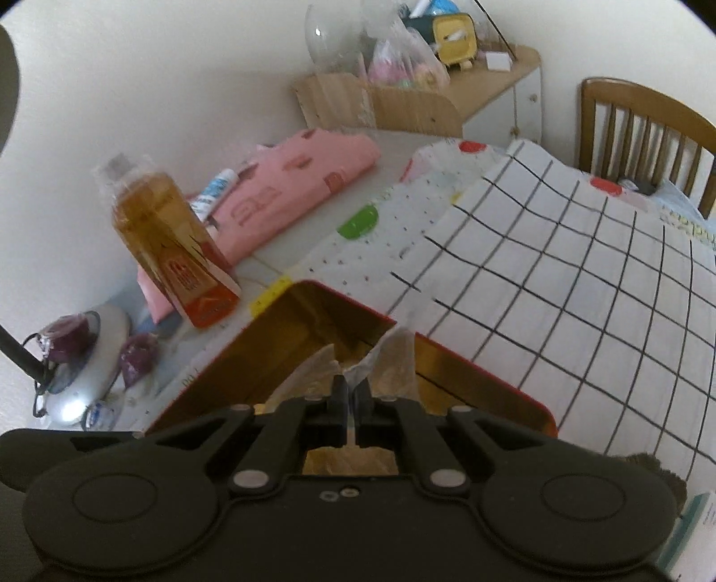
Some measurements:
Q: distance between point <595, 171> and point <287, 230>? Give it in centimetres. Approx. 95 cm
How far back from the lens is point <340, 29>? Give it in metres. Approx. 0.45 m
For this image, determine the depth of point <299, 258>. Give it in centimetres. Approx. 34 cm
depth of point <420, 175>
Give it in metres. Approx. 0.37 m
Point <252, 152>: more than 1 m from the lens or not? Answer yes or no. No
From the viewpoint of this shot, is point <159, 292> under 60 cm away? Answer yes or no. Yes
